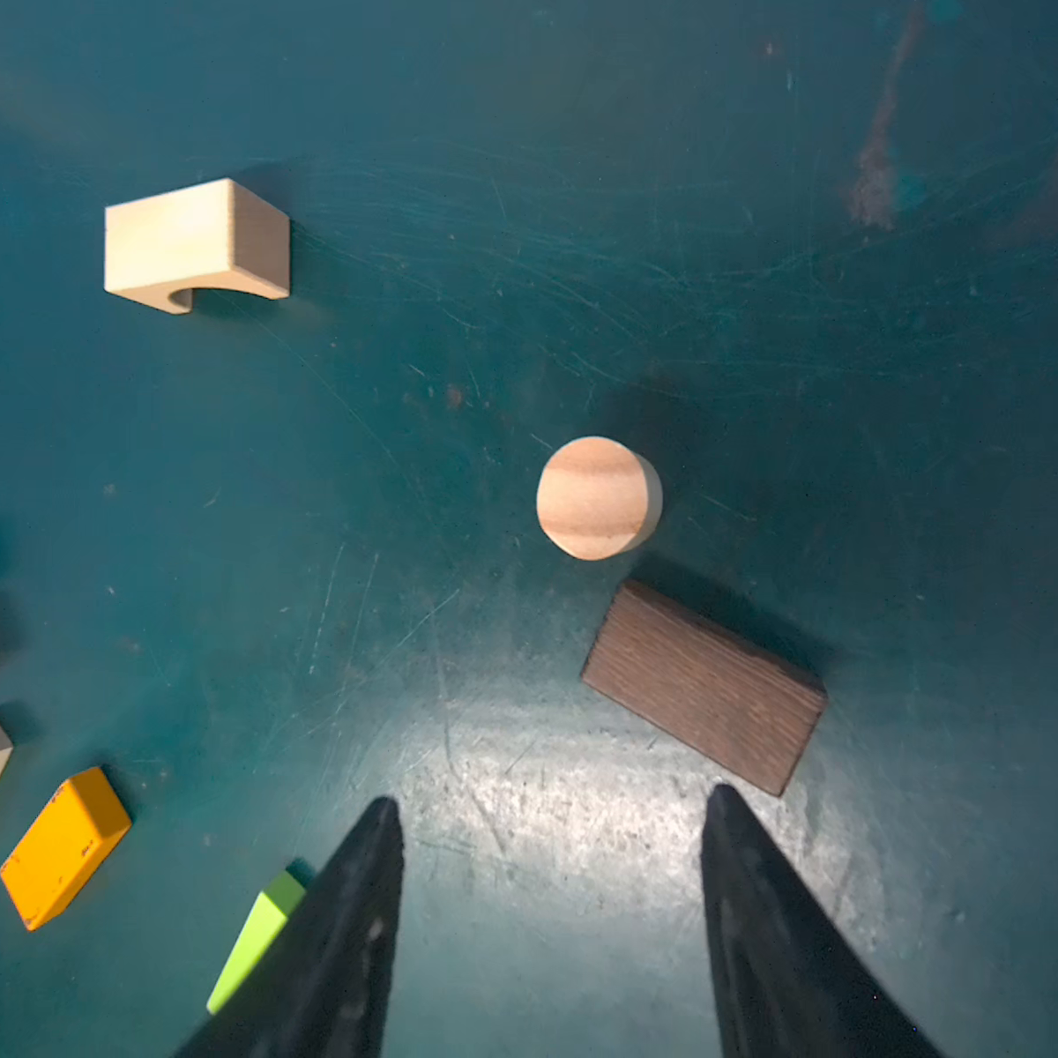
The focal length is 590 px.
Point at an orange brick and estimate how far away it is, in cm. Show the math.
Pixel: (82, 824)
Edges: (16, 906), (110, 787)
Size in pixels = √((110 − 16)² + (906 − 787)²) = 152 px
True size ≈ 6.0 cm
Distance from the camera = focal length × true size / size in pixels = 590 × 6.0 / 152 = 23.3 cm
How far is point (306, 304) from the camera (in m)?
0.23
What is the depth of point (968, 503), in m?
0.16
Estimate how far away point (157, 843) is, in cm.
24.2
